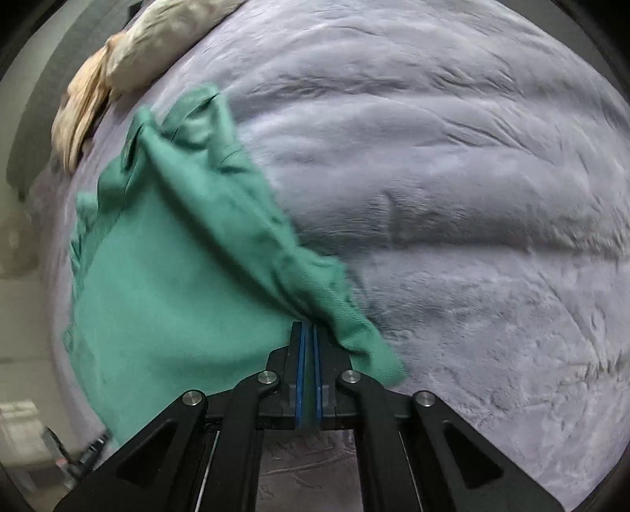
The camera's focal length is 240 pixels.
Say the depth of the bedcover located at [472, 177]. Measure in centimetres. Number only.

8.7

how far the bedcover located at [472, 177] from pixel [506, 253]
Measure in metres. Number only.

0.038

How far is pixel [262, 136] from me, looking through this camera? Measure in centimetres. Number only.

13.6

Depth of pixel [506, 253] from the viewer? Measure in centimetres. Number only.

8.3

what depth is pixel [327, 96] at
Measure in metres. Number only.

0.120

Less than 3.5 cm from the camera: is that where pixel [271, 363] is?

no

